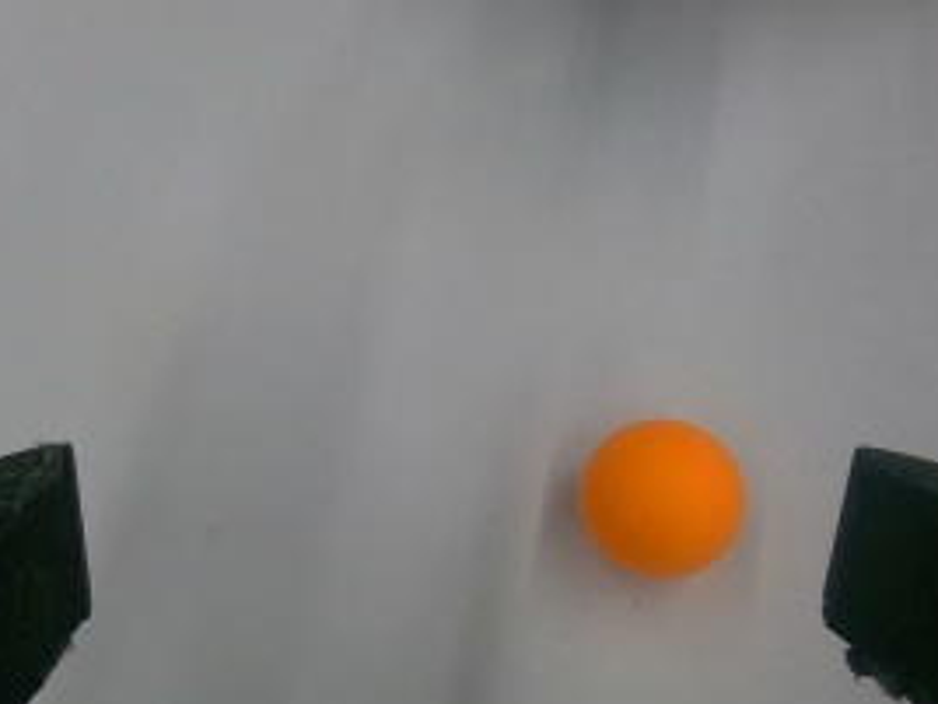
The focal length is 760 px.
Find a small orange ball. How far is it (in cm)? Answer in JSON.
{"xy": [663, 481], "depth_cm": 18.3}
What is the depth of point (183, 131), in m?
0.298
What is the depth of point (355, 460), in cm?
24.0
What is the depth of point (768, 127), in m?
0.250
